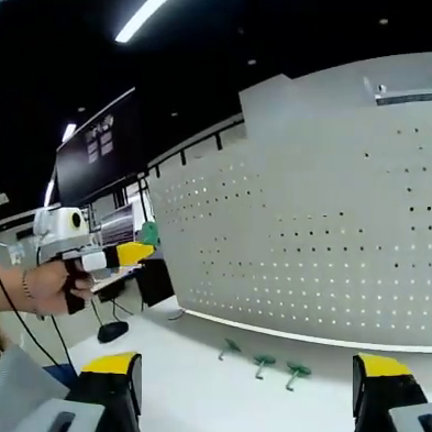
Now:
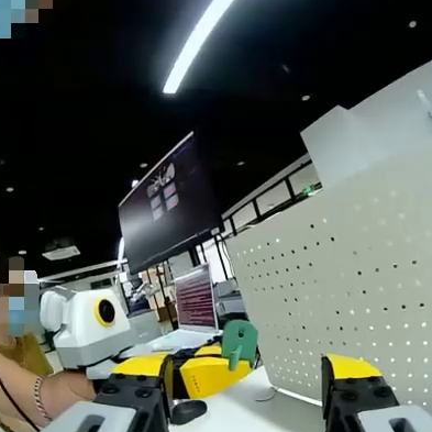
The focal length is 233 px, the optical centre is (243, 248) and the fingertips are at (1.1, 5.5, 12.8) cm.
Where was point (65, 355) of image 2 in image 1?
[47, 251]
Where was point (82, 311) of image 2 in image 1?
[63, 218]
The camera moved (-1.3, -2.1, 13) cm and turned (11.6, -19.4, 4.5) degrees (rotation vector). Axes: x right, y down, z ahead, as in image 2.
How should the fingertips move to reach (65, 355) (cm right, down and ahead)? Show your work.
Same point in image 1: (47, 251)
Lens distortion: too large to triangulate
Depth by eye ≈ 14.2 cm
Right of the camera ≈ -15.4 cm
Down from the camera ≈ 9.3 cm
Offset = (right, down, depth) − fingertips = (-15.4, 9.3, 14.2) − (1.1, 5.5, 12.8) = (-16.5, 3.8, 1.4) cm
Between the fingers? no
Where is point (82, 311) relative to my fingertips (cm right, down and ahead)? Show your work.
Same point in image 1: (63, 218)
Lens distortion: too large to triangulate
Depth by eye ≈ 15.7 cm
Right of the camera ≈ -13.5 cm
Down from the camera ≈ 5.3 cm
Offset = (right, down, depth) − fingertips = (-13.5, 5.3, 15.7) − (1.1, 5.5, 12.8) = (-14.6, -0.2, 2.9) cm
Between the fingers? no
